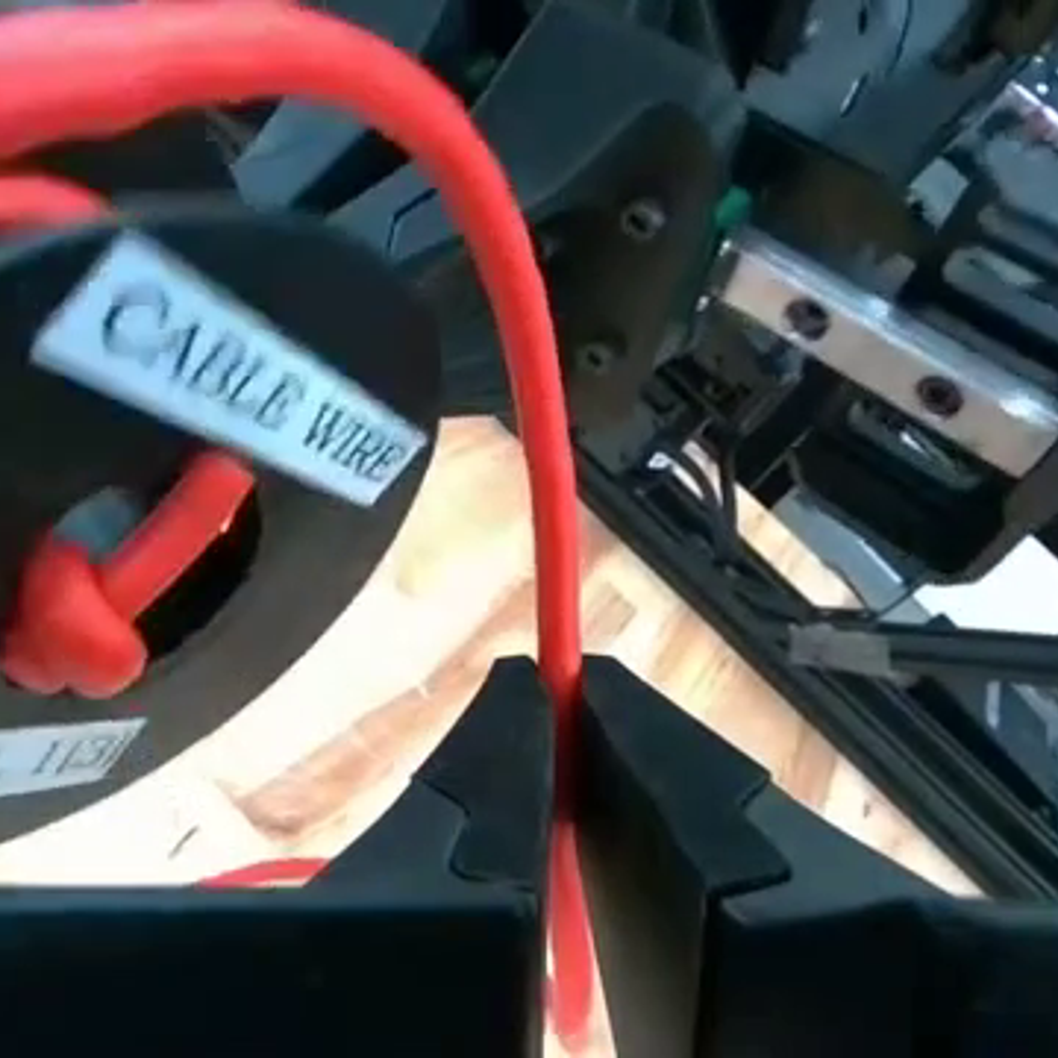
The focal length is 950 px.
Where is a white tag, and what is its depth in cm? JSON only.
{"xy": [151, 336], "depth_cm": 6.4}
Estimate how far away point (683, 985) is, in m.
0.063
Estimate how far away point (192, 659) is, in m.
0.094
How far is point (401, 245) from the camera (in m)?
0.112
